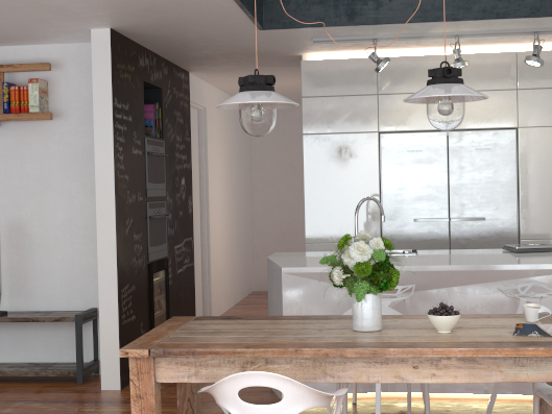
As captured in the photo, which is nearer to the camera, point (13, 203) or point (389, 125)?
point (13, 203)

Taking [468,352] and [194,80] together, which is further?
[194,80]

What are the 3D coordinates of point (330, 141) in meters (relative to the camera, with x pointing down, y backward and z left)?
(-0.55, -7.72, -0.45)

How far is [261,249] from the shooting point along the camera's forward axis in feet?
40.9

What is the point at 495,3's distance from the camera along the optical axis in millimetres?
6337

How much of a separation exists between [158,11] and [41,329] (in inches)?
106

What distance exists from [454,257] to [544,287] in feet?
2.28

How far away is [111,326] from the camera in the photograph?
6.43 metres

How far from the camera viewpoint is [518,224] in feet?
24.9

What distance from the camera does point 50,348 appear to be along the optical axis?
7.05m

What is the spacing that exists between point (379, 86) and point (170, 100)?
1.82 metres

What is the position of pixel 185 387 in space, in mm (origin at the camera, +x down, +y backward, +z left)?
(892, -4572, 449)

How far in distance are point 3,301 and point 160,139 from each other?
1.80 meters

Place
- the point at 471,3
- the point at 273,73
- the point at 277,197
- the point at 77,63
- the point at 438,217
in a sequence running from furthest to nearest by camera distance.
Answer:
1. the point at 277,197
2. the point at 273,73
3. the point at 438,217
4. the point at 77,63
5. the point at 471,3

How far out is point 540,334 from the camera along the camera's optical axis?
3.83 m

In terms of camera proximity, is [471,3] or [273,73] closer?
[471,3]

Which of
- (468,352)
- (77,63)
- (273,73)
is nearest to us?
(468,352)

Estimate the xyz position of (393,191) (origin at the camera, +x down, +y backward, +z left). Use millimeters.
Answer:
(-130, -7675, -979)

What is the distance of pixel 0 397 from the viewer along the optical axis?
6281 mm

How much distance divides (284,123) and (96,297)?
19.3ft

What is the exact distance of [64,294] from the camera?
7.03 m

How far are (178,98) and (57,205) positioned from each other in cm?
183

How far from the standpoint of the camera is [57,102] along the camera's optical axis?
23.0ft
